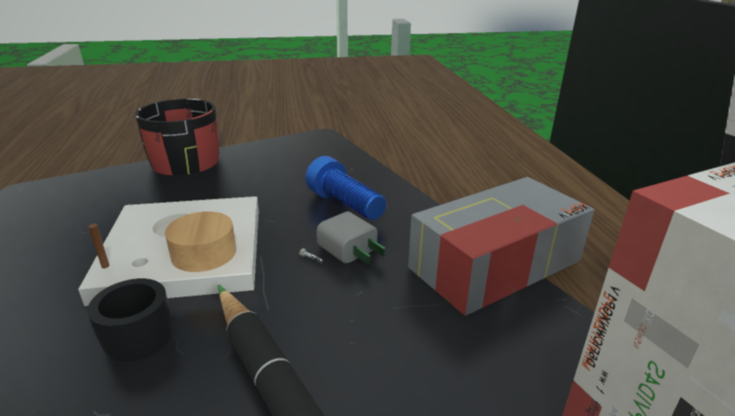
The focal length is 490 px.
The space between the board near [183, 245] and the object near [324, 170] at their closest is 4.1 cm.
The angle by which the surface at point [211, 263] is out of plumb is 0°.
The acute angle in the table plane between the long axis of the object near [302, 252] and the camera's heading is 55°.
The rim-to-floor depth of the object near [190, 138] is 4.3 cm.
